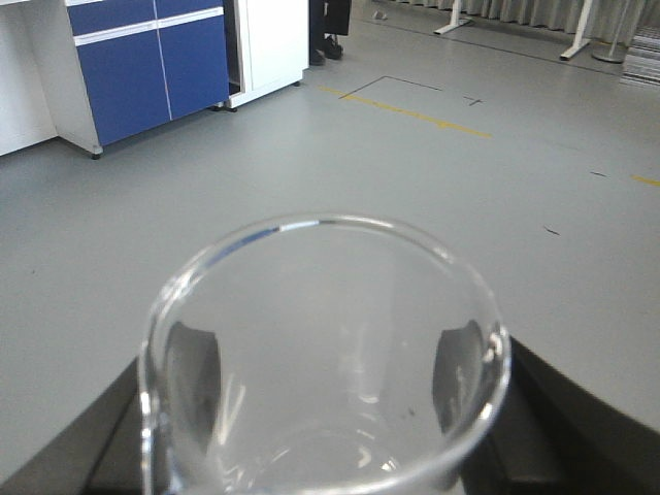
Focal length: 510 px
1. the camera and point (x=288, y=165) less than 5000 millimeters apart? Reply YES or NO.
YES
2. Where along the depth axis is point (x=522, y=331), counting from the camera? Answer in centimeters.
154.7 centimeters
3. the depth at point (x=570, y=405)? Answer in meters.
0.090 meters
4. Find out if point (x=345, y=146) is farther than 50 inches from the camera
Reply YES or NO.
YES
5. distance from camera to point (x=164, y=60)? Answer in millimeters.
2361 millimeters
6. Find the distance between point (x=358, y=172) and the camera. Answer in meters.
2.332 meters
